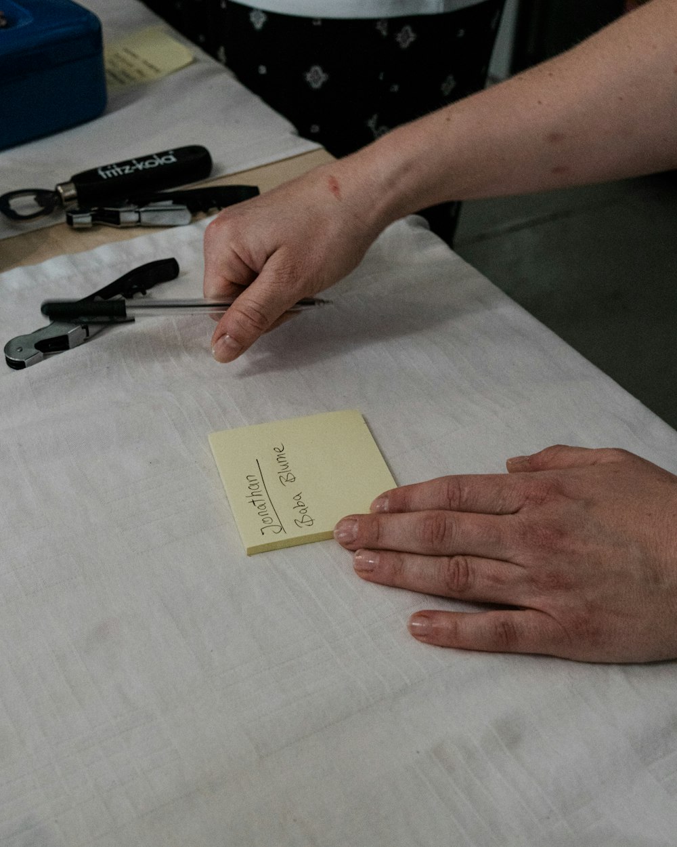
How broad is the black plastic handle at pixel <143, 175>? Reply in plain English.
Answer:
Something like 2.1 centimetres.
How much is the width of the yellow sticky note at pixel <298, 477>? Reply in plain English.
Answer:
It's about 7.4 centimetres across.
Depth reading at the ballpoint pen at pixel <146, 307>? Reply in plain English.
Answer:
66.5 centimetres or so.
